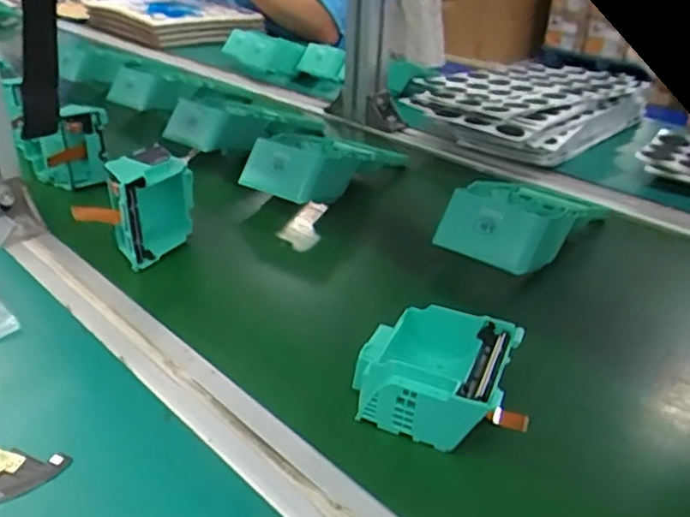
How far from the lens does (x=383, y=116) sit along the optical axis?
778 millimetres

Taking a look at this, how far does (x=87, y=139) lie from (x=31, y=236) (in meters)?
0.13

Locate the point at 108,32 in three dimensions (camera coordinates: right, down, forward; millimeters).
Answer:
(-487, -465, 1281)

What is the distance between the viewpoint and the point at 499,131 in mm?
645

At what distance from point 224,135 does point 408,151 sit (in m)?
0.21

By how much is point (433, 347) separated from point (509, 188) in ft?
0.79

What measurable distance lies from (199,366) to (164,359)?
22mm

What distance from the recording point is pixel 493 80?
776 millimetres

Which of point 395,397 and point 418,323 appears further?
point 418,323

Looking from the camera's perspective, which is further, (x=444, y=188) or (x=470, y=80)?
(x=470, y=80)

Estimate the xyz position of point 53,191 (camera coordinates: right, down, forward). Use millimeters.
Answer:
(-285, -66, 609)

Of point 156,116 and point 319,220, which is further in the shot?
point 156,116

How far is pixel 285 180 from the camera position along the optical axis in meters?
0.56

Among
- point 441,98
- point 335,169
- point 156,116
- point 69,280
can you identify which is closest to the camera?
point 69,280

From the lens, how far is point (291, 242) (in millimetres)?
534

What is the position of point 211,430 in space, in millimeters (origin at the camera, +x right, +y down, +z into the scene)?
(-70, 90, 326)

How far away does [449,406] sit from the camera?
31.0 cm

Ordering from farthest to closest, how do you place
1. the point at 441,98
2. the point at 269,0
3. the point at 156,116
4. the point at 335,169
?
the point at 269,0 > the point at 156,116 > the point at 441,98 > the point at 335,169

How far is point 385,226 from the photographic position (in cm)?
54.0

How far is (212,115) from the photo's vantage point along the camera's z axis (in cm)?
65.1

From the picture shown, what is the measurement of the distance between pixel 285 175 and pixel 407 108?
10.14 inches

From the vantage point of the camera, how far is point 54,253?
1.584 feet

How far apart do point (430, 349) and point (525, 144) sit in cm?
36.0
